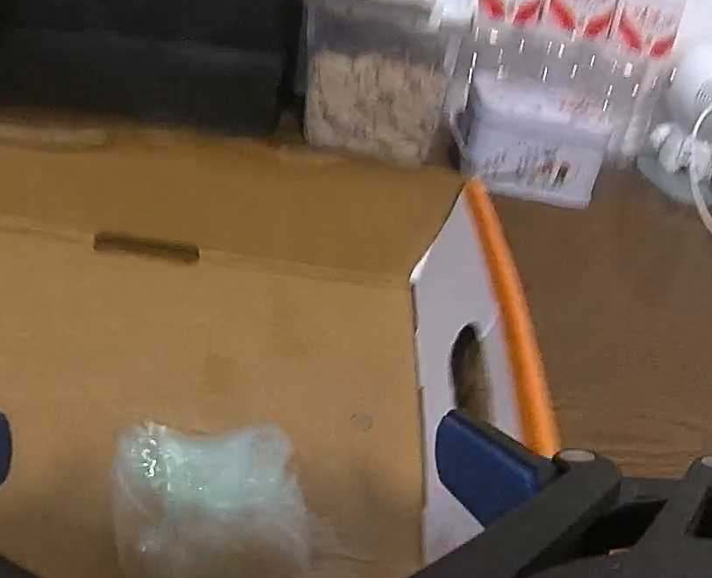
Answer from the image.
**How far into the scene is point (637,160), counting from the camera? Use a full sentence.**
Measured from the camera, point (637,160) is 565 millimetres away.

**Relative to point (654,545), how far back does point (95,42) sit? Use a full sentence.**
The extra depth of point (95,42) over point (654,545) is 372 millimetres.

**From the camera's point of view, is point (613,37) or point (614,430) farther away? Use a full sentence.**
Looking at point (614,430) and point (613,37), the one further back is point (613,37).

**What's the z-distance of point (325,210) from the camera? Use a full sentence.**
The camera is separated from point (325,210) by 329 millimetres.

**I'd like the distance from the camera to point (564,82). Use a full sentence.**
Point (564,82) appears at a camera distance of 504 millimetres.

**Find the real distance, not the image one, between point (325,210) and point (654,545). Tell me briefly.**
Straight-line distance, point (325,210) to point (654,545): 275 millimetres.

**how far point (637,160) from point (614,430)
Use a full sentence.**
The distance from point (637,160) to point (614,430) is 350 millimetres.

